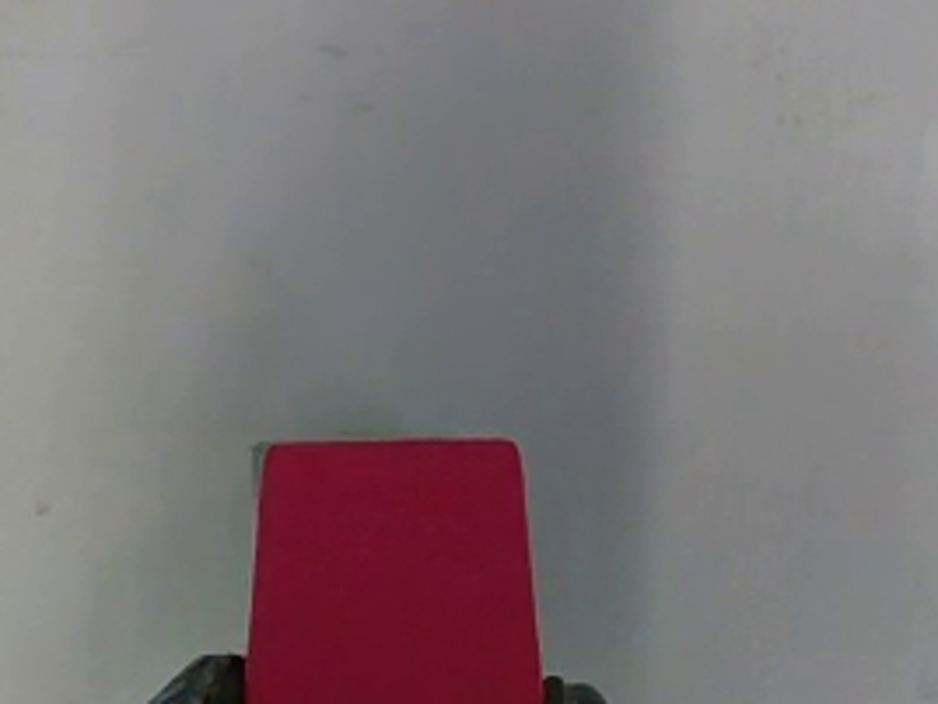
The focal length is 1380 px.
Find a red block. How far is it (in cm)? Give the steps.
Position in the image: (393, 695)
Edges: (246, 684), (540, 684)
Apparent size = 540 - 246 = 294 px
Physical size ≈ 3.0 cm
Distance from the camera = focal length × physical size / apparent size = 1380 × 3.0 / 294 = 14.1 cm
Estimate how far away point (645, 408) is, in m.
0.281
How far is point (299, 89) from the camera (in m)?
0.278
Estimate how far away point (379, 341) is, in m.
0.279
